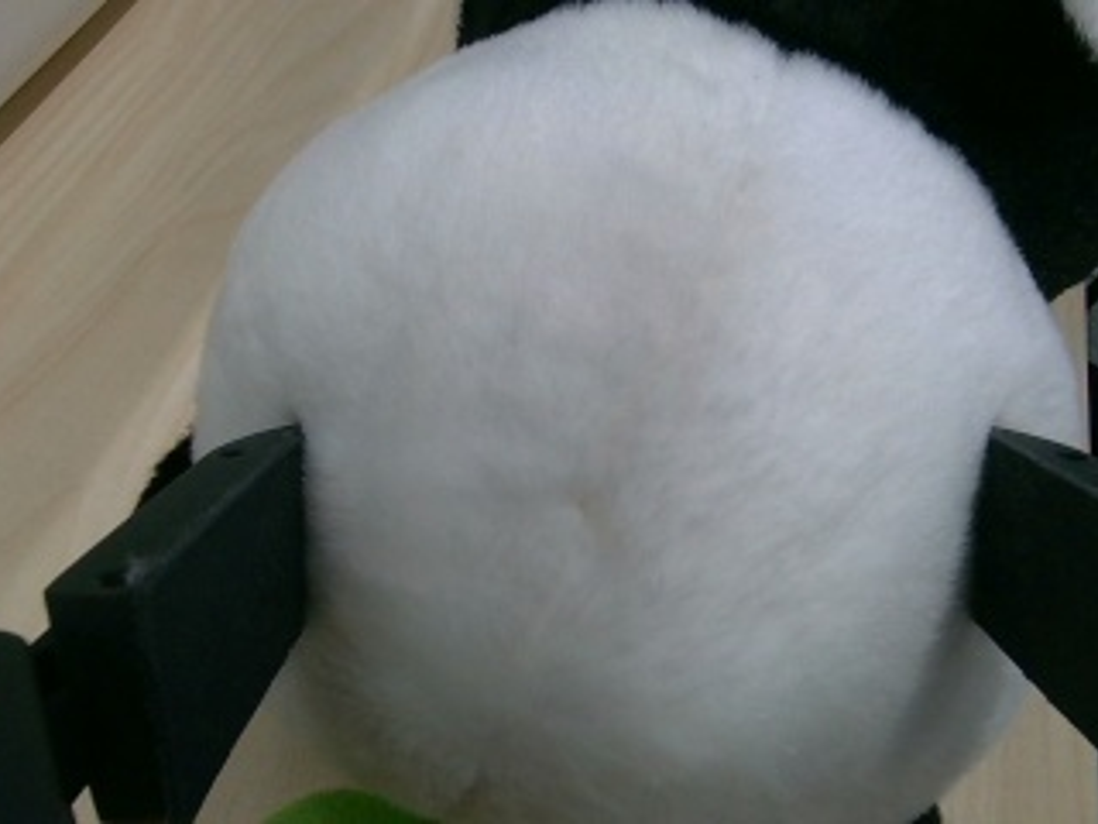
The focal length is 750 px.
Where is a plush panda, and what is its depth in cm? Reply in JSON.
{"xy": [633, 427], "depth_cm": 7.0}
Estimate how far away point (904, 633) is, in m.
0.07
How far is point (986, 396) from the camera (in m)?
0.08
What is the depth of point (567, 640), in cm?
7.1
